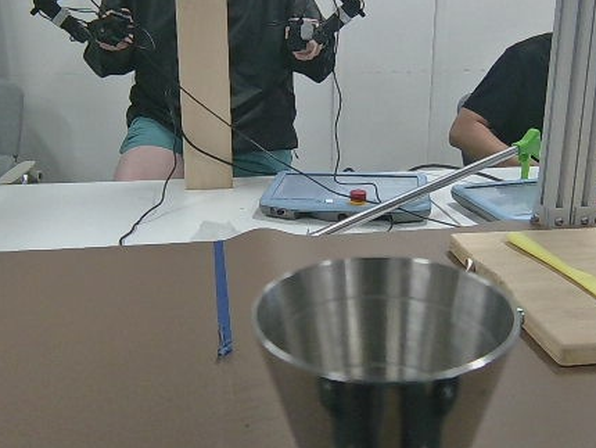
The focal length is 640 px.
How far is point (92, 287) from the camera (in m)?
0.577
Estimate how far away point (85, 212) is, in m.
1.140
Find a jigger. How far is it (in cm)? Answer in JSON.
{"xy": [381, 394], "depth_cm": 18.0}
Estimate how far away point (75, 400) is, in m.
0.410
